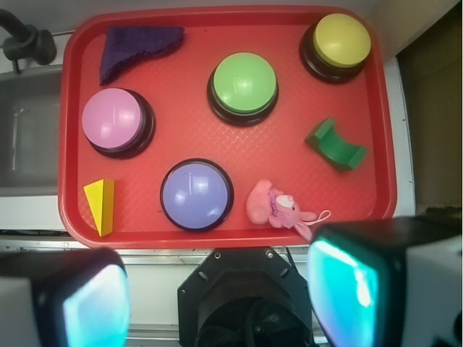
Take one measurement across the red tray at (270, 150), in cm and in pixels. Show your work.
Real size ≈ 39.9 cm
Edges: (60, 131), (389, 122)
Apparent size = √((389 - 60)² + (131 - 122)²) = 329 px
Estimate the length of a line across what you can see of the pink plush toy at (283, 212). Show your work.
Real size ≈ 7.7 cm
Edges: (248, 195), (308, 225)
Apparent size = √((308 - 248)² + (225 - 195)²) = 67 px
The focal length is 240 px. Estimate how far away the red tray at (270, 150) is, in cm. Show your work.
Distance = focal length × real size / apparent size = 240 × 39.9 / 329 = 29.1 cm
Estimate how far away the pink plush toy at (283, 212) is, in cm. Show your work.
Distance = focal length × real size / apparent size = 240 × 7.7 / 67 = 27.6 cm
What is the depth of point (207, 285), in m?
0.27
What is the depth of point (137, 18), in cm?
28.5
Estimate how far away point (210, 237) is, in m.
0.27
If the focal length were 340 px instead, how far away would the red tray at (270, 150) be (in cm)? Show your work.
Distance = focal length × real size / apparent size = 340 × 39.9 / 329 = 41.2 cm
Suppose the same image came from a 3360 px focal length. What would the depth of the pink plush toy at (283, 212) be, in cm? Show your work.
Distance = focal length × real size / apparent size = 3360 × 7.7 / 67 = 386.1 cm
